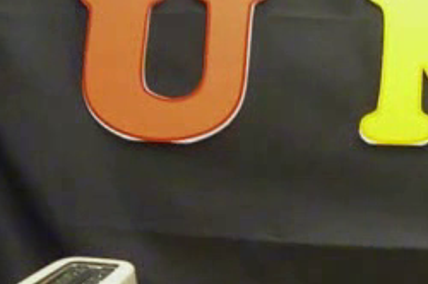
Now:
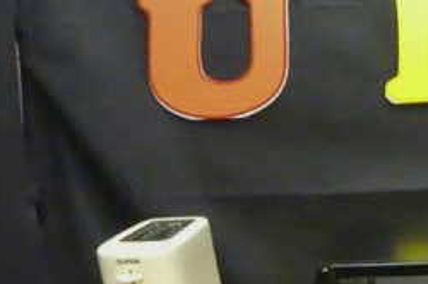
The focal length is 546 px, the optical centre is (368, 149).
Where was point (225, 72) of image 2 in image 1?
[171, 86]
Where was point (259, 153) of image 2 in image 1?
[204, 185]
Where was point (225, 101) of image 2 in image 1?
[168, 121]
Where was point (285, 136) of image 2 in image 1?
[236, 168]
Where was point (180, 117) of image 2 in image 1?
[115, 135]
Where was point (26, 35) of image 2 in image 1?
out of view
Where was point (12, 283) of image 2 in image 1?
out of view
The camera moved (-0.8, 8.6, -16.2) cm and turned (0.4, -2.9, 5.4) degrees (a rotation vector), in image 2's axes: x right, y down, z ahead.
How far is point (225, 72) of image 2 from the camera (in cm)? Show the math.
Match in image 1: (171, 86)
Lens distortion: too large to triangulate
Depth by eye ≈ 97.7 cm
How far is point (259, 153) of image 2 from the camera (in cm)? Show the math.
Match in image 1: (204, 185)
Lens distortion: too large to triangulate
Depth by eye ≈ 97.2 cm
